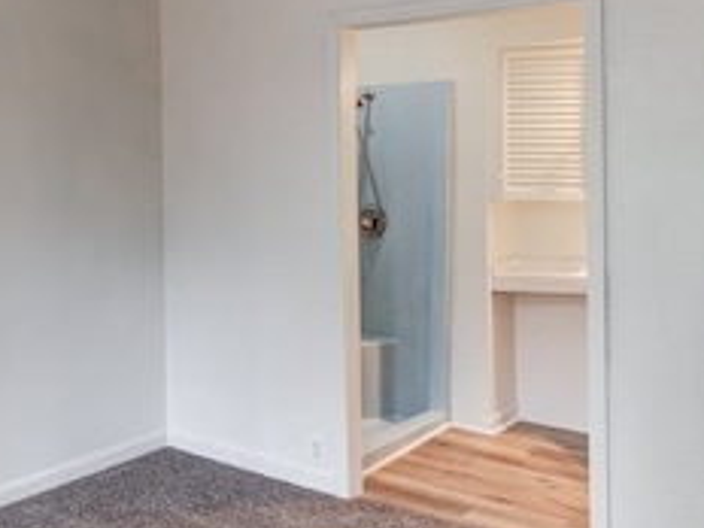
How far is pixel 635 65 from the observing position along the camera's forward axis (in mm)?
3377

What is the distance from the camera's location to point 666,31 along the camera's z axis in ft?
10.9

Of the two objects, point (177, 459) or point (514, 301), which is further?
point (514, 301)

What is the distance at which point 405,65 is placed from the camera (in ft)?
17.4

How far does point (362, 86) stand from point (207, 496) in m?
2.58

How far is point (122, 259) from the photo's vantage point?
13.7 ft

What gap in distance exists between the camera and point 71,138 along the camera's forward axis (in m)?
3.84

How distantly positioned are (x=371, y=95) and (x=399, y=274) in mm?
1038

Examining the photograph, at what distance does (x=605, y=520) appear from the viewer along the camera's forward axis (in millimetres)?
3589

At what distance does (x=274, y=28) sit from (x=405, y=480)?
215 centimetres

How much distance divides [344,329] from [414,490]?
816 mm

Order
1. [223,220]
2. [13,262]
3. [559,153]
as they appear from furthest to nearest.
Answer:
[559,153], [223,220], [13,262]

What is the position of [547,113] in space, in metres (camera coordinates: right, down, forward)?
(1.00, -0.83, 5.19)

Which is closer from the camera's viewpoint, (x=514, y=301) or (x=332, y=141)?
(x=332, y=141)

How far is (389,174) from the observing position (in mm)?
5314

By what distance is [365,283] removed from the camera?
18.2 feet

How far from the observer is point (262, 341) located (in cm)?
424

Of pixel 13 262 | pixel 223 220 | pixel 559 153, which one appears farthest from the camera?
pixel 559 153

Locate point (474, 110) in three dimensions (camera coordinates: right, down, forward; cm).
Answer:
(63, -85, 518)

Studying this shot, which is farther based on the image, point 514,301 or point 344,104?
point 514,301

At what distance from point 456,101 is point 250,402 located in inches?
81.7

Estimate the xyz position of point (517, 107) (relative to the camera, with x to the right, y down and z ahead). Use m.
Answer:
(0.85, -0.87, 5.20)

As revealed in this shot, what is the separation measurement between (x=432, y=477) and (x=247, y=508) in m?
0.99
